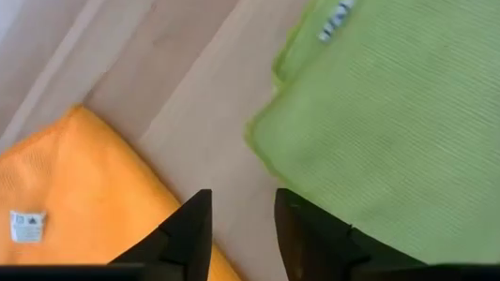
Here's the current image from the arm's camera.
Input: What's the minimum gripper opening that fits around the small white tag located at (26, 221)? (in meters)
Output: Approximately 0.021 meters
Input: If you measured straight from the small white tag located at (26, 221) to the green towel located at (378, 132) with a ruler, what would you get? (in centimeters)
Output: Approximately 22.0 centimeters
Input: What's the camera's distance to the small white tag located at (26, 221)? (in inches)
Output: Approximately 7.7 inches
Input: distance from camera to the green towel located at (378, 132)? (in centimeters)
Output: Approximately 16.0 centimeters
